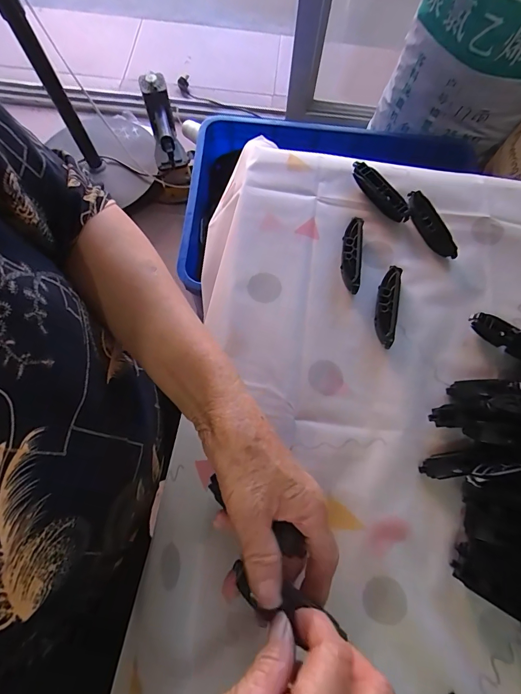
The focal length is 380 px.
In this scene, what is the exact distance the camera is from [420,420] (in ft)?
1.105

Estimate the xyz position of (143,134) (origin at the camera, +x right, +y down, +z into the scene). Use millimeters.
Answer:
(-339, -621, 1062)

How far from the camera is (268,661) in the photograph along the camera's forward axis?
0.725 feet

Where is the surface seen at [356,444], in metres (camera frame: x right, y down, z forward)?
(0.083, 0.081, 0.330)

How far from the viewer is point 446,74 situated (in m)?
0.668

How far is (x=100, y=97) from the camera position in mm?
1111

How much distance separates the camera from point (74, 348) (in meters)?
0.259

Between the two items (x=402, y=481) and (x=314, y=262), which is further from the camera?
(x=314, y=262)

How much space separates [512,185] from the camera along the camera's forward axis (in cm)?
40.0

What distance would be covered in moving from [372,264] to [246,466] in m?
0.239

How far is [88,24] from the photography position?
4.378 ft

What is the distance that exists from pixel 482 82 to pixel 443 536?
775 mm

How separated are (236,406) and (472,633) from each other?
24.9cm

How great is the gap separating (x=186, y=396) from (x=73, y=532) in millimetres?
119

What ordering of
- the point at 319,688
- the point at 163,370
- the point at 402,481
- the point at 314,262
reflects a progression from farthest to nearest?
1. the point at 314,262
2. the point at 402,481
3. the point at 163,370
4. the point at 319,688

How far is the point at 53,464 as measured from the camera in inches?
10.04

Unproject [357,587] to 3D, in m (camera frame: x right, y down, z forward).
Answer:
(0.074, 0.180, 0.300)

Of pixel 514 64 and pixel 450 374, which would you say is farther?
pixel 514 64

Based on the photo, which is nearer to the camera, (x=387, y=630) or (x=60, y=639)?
(x=387, y=630)

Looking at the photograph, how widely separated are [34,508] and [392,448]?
0.266m

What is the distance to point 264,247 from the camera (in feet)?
1.236

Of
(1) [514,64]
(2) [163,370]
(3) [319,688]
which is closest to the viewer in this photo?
(3) [319,688]

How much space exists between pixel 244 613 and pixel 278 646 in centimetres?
6.8
